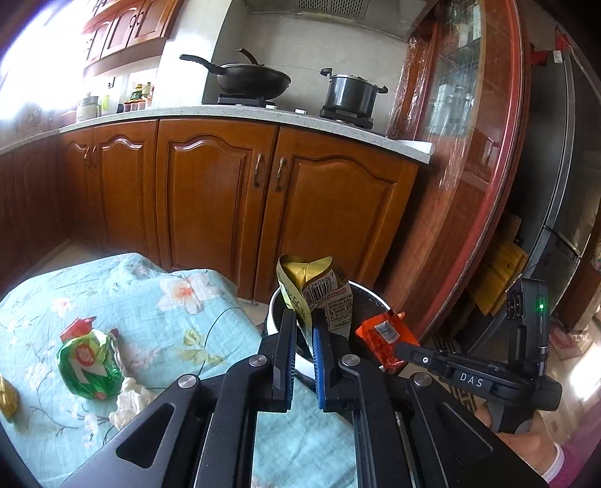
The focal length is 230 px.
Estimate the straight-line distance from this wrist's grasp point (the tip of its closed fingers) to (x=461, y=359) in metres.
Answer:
0.145

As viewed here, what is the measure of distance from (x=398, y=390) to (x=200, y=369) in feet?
0.793

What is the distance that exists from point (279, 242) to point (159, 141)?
0.602 meters

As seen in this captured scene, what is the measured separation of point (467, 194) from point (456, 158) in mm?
121

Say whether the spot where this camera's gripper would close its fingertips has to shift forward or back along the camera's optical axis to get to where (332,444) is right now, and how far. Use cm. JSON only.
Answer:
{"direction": "forward", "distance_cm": 5.1}

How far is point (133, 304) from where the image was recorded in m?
0.281

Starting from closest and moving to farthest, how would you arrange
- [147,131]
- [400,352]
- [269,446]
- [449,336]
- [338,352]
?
[338,352]
[269,446]
[400,352]
[147,131]
[449,336]

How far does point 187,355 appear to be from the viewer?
0.242 metres

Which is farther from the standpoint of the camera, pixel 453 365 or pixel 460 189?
pixel 460 189

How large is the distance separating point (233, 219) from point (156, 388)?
2.209ft

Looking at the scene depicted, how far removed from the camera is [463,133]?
1.697ft

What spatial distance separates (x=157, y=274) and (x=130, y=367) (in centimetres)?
25.3

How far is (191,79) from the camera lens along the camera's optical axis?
2.549 feet

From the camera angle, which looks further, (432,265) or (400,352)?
(432,265)

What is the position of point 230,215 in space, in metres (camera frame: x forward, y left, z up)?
(0.792, 0.258, 0.143)

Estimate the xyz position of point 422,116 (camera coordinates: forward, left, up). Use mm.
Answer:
(793, -527, 615)

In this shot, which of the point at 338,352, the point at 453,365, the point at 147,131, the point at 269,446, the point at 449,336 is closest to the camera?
the point at 338,352

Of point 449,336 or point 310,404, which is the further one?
point 449,336

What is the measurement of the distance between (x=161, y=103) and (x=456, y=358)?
1.393 m

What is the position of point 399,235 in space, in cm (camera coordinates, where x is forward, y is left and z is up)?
(91.1, -40.2, 8.5)

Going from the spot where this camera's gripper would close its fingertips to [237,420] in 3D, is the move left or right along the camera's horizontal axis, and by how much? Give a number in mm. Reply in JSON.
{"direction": "left", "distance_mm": 17}

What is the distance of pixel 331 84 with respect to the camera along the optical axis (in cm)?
75.5

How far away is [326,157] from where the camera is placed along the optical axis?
26.33 inches

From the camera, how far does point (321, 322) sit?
10.8 cm

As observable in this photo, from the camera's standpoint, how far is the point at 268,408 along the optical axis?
0.219 ft

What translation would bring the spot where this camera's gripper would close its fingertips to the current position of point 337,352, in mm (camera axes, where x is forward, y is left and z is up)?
(-41, -15, -5)

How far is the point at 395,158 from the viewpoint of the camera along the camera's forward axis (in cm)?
64.1
